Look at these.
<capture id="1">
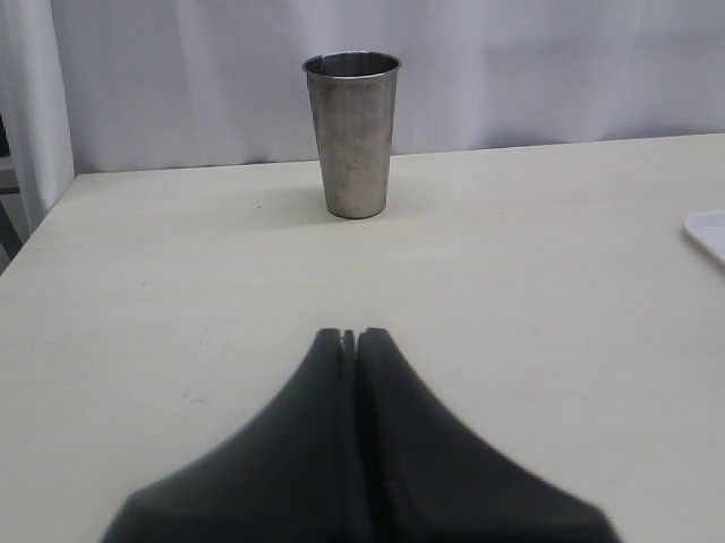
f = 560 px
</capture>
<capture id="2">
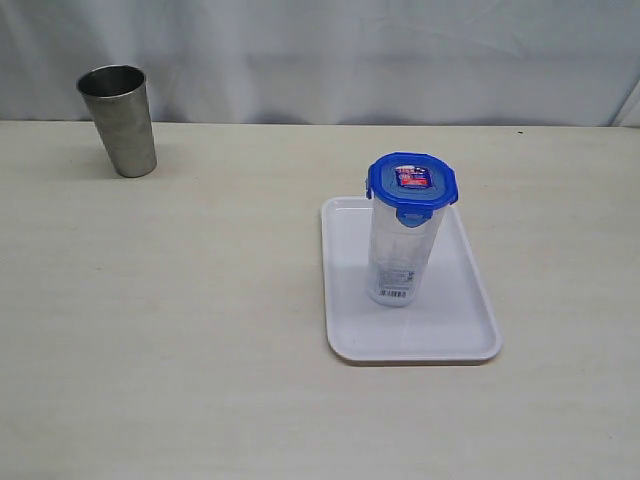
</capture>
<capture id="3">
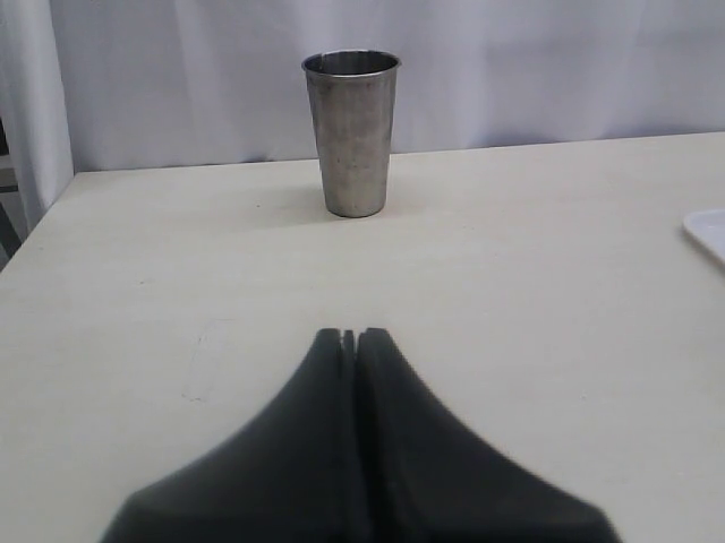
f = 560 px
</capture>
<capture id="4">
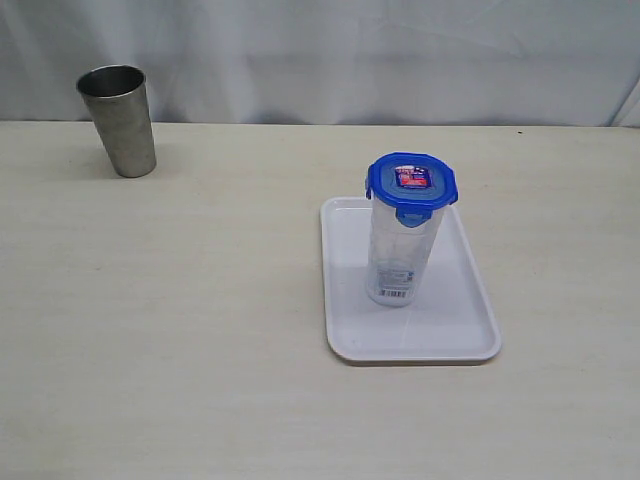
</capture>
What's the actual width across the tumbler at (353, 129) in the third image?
2.8 inches
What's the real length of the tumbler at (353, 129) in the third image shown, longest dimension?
6.3 inches
